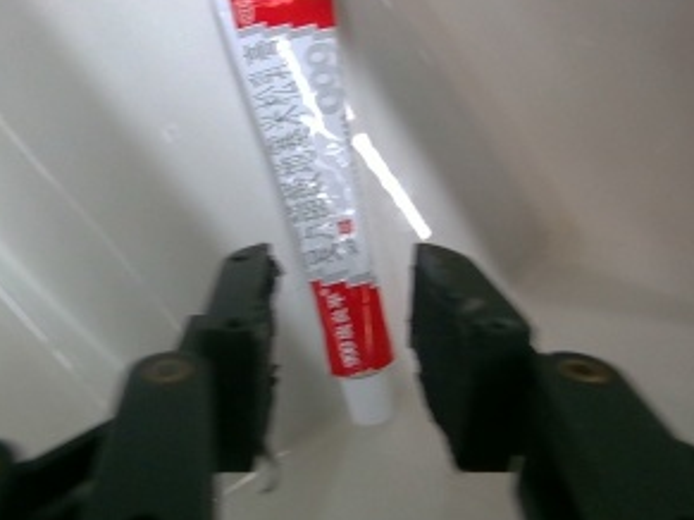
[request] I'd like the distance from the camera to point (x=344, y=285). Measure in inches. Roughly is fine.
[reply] about 6 inches
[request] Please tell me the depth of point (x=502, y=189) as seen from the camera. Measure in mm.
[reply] about 168 millimeters
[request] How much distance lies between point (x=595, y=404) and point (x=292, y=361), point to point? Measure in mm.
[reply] about 114 millimeters
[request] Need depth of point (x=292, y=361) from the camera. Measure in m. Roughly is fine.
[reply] about 0.17 meters
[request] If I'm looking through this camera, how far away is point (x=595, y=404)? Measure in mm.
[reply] about 68 millimeters
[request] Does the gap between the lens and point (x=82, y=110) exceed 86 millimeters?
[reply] yes
